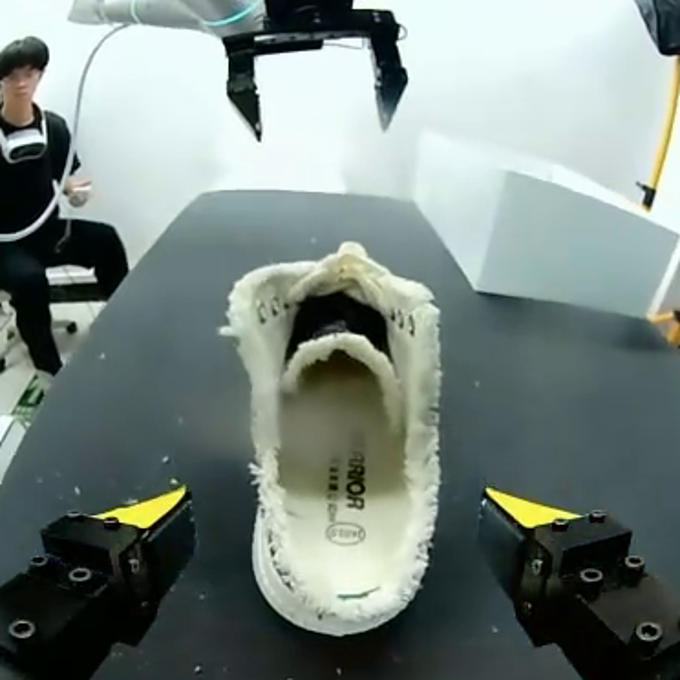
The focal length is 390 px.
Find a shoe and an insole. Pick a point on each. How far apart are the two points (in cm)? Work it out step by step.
Shoe: at (315, 445), depth ≈ 19.1 cm
Insole: at (344, 485), depth ≈ 17.9 cm
Offset across the image ≈ 2.3 cm
Depth offset = 19.1 − 17.9 = 1.2 cm
Total distance = √(offset across the image² + depth offset²) = √(2.3² + 1.2²) = 2.6 cm
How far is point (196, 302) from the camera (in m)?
0.333
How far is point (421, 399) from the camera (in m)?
0.156
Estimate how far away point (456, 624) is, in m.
0.144
